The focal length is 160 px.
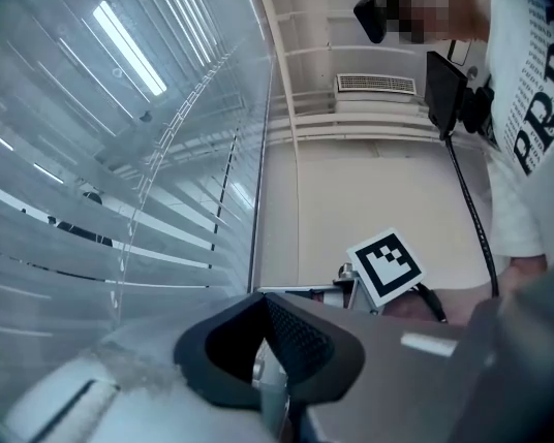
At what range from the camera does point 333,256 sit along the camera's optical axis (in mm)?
1349

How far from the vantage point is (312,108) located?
1.676m

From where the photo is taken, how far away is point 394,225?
4.455 ft

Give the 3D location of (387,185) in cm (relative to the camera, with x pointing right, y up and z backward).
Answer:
(119.6, 37.3, -150.3)

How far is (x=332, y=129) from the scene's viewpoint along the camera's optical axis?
1.462 meters

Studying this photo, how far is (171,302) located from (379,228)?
1.656 meters

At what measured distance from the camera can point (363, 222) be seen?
1.414 m

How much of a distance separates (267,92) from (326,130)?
1.389 m

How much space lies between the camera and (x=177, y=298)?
11.1 cm

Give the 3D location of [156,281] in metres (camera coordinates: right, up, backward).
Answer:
(-0.088, -0.047, -0.093)

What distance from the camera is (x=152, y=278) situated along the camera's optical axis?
0.090 meters

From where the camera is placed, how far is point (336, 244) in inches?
54.31

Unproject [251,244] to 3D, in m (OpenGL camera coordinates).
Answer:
(-0.038, -0.035, -0.234)

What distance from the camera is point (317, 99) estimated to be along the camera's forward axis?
1571 millimetres

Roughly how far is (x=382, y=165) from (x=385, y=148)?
0.314 metres
